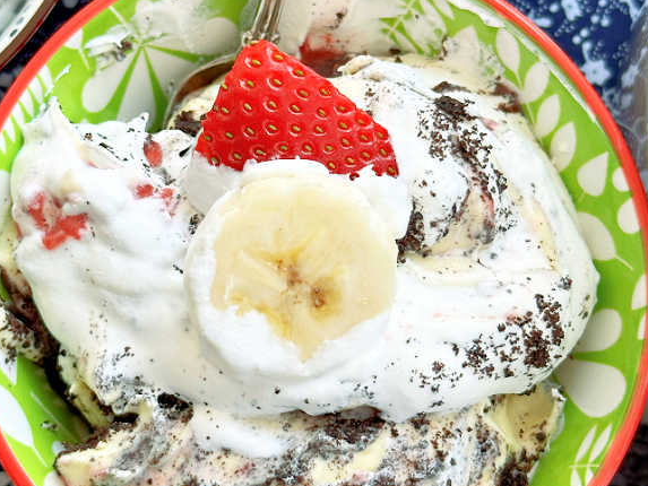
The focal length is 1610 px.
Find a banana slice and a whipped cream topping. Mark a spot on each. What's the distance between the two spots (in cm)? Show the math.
Banana slice: pixel (292, 274), depth ≈ 27.8 cm
Whipped cream topping: pixel (446, 283), depth ≈ 29.7 cm
Gap across the image ≈ 2.9 cm
Depth gap = 29.7 − 27.8 = 1.9 cm
Straight-line distance = √(gap across the image² + depth gap²) = √(2.9² + 1.9²) = 3.5 cm
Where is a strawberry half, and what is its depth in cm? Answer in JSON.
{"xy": [291, 118], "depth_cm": 28.3}
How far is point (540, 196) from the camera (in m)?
0.31
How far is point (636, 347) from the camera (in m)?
0.30
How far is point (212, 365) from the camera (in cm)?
28.8
